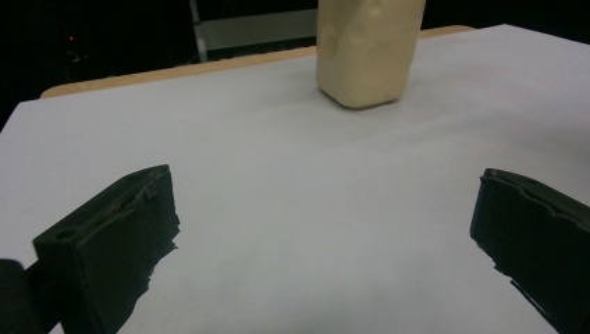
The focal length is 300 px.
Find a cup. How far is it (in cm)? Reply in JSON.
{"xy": [369, 48], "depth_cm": 27.7}
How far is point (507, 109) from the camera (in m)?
0.323
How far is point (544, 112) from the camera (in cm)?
31.7
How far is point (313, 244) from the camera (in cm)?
18.9
